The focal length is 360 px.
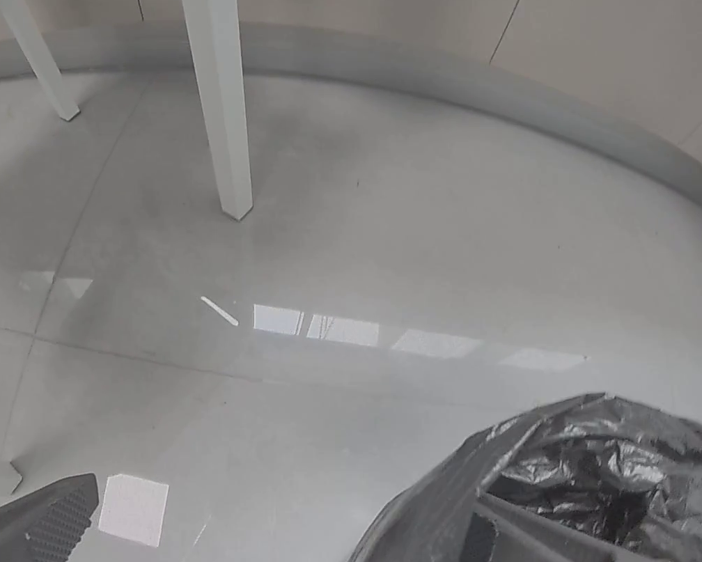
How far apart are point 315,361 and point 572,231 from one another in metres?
0.410

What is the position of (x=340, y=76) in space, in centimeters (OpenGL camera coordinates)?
(-0.5, 31.4, -52.4)

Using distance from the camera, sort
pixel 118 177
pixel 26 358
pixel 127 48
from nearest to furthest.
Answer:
pixel 26 358
pixel 118 177
pixel 127 48

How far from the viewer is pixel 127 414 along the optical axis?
0.267 meters

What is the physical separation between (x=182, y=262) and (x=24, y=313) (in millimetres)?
186

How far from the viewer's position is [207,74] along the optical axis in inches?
8.75

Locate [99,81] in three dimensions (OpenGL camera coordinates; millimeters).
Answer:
(-383, 337, -447)

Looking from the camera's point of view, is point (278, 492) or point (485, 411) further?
point (485, 411)

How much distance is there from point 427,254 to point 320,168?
16.5cm

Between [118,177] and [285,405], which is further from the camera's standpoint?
[118,177]

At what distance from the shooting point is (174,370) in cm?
29.5

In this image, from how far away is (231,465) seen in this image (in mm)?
272

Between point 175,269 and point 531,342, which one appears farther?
point 531,342

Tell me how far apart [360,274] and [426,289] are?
0.241 ft

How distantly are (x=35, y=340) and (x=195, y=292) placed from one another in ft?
0.591

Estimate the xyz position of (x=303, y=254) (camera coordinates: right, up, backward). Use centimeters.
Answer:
(-4.9, 2.8, -37.8)

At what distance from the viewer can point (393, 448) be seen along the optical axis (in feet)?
1.024

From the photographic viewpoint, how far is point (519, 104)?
54.3cm

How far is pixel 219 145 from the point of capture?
0.285 metres

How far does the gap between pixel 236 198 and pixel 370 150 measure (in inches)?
8.16

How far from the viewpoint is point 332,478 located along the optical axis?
28.8 centimetres

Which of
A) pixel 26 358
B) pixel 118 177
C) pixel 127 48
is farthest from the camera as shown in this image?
pixel 127 48

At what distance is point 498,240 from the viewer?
44.7 cm
